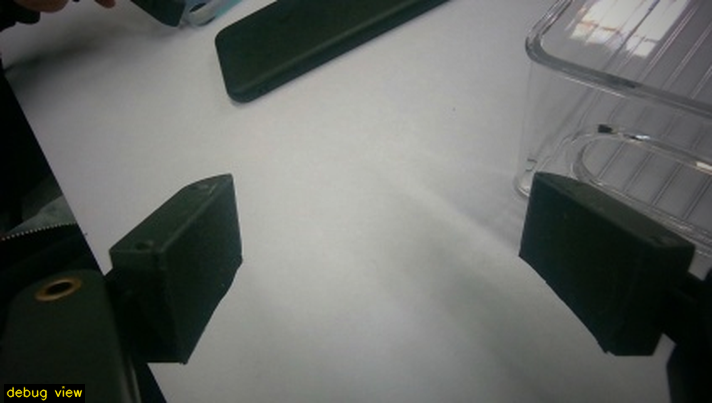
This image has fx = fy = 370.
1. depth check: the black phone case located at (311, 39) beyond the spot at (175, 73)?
Nope.
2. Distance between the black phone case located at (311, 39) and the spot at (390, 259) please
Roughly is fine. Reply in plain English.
Straight-line distance, the black phone case located at (311, 39) to the spot at (390, 259): 15 cm.
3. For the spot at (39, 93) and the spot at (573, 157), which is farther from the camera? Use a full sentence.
Between the spot at (39, 93) and the spot at (573, 157), the more distant from the lens is the spot at (39, 93).
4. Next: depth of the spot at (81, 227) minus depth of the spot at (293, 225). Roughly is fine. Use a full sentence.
In this image, the spot at (81, 227) is behind the spot at (293, 225) by roughly 4 cm.
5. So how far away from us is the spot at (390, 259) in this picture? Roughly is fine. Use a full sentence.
As far as I can tell, the spot at (390, 259) is 15 cm from the camera.
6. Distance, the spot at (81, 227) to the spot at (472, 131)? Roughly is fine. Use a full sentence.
The spot at (81, 227) and the spot at (472, 131) are 23 cm apart.
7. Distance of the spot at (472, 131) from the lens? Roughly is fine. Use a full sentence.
From where the picture was taken, the spot at (472, 131) is about 17 cm away.
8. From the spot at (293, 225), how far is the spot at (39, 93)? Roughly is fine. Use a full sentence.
The distance of the spot at (293, 225) from the spot at (39, 93) is about 30 cm.
